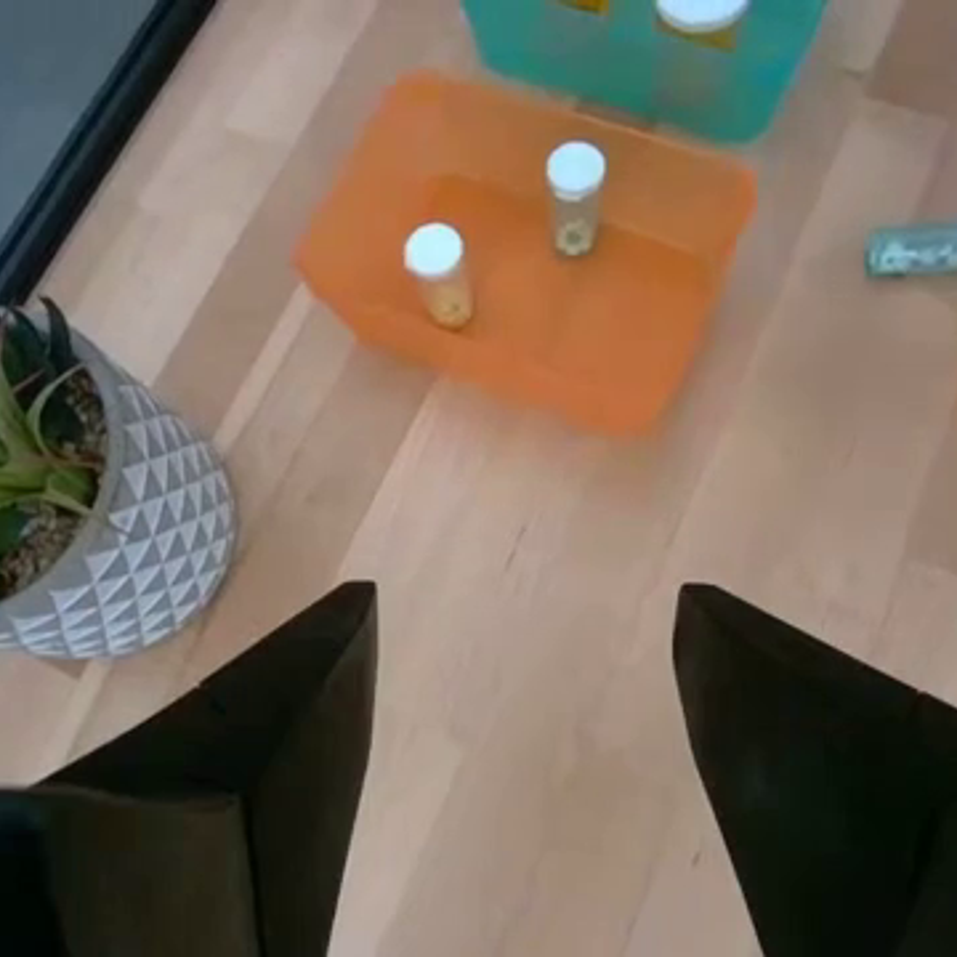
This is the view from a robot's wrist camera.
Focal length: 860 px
**If y coordinates were measured upward from the bottom edge of the photo, which of the potted plant at pixel (9, 495) or the round white cap at pixel (434, 240) would have the smaller y?**
The potted plant

**In the camera image, the round white cap at pixel (434, 240) is present on which side of the potted plant at pixel (9, 495): left or right?**
Right

**In a horizontally flipped copy of this photo, is the round white cap at pixel (434, 240) to the left or right of the potted plant at pixel (9, 495)?**
Left

**Suppose the gripper picks items starting from the bottom of the frame and working up. Which of the round white cap at pixel (434, 240) or the potted plant at pixel (9, 495) does it pick first?**
The potted plant

